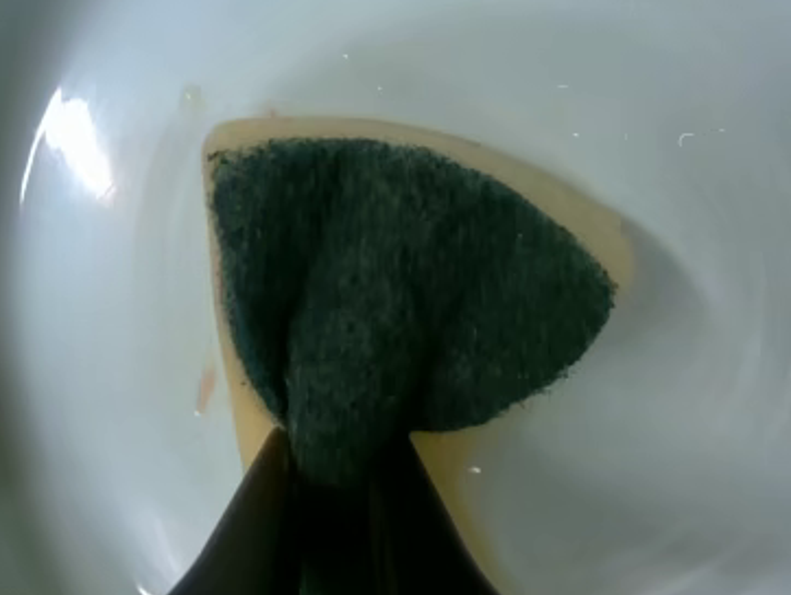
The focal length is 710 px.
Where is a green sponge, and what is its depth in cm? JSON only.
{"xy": [416, 298], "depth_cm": 9.7}
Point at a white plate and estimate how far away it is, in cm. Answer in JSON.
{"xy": [698, 5], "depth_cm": 10.7}
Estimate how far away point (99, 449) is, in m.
0.11
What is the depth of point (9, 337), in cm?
11.6
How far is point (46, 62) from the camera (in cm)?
11.3
